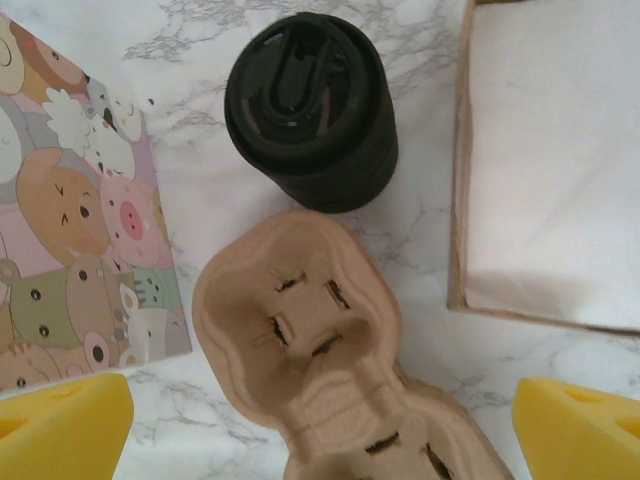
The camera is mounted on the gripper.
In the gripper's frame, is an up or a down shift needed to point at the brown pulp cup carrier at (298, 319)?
Down
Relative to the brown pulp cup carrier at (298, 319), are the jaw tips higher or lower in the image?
Lower
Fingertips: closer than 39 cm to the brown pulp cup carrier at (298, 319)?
Yes
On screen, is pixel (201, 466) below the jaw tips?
Yes
